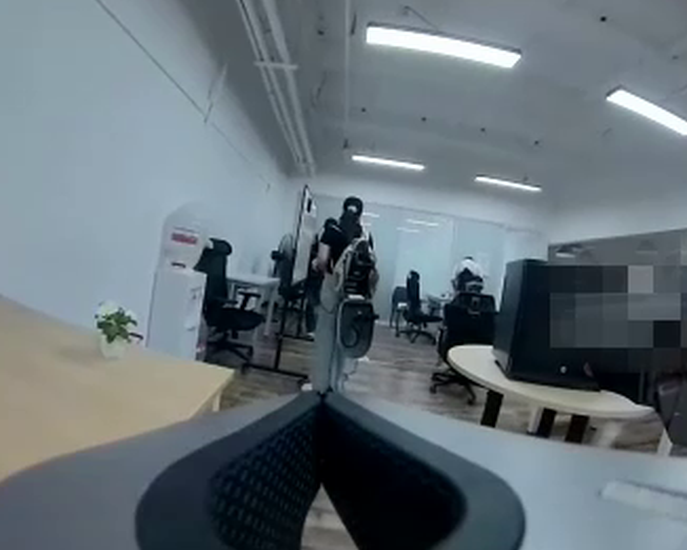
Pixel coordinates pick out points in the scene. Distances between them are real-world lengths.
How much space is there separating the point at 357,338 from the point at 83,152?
6.961 feet

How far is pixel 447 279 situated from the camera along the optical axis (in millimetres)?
4914

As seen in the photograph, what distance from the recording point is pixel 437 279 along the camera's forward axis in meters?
4.900

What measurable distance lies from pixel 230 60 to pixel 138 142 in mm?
1502

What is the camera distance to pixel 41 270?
1.032 metres

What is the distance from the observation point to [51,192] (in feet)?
3.316

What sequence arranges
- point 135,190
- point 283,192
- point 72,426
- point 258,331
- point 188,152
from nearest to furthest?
point 72,426
point 135,190
point 188,152
point 258,331
point 283,192

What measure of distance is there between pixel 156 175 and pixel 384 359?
123.37 inches

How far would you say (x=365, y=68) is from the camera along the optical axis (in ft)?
11.626

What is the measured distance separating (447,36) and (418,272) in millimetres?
3414

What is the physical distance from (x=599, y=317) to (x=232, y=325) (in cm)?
253.9

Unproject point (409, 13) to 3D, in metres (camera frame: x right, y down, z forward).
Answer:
(0.674, -2.425, 2.416)

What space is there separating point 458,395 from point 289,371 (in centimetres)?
161.6

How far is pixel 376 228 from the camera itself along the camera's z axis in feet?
15.982

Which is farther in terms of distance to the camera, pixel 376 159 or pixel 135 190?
pixel 376 159

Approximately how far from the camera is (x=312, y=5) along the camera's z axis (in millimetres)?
2581

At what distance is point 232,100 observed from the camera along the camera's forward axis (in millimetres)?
2689

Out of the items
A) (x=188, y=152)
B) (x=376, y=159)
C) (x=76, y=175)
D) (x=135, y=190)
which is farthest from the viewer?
(x=376, y=159)

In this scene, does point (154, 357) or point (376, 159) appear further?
point (376, 159)

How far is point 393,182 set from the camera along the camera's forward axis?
4.852 metres

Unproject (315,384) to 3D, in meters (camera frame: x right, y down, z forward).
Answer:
(-0.216, 0.871, 2.467)

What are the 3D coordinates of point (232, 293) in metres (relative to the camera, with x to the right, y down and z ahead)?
(-1.156, 0.210, 3.222)

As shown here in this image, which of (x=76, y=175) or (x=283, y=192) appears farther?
(x=283, y=192)
